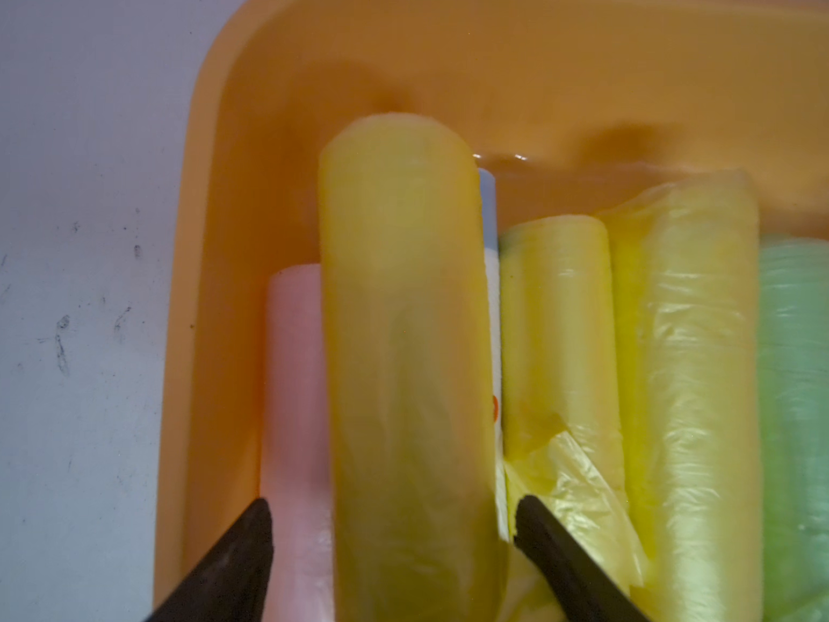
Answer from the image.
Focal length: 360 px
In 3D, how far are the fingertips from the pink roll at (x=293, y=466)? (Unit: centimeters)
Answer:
4.1 cm
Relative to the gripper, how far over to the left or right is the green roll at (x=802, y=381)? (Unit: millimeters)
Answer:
right by 153 mm
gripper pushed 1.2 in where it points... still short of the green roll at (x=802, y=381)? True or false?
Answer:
true
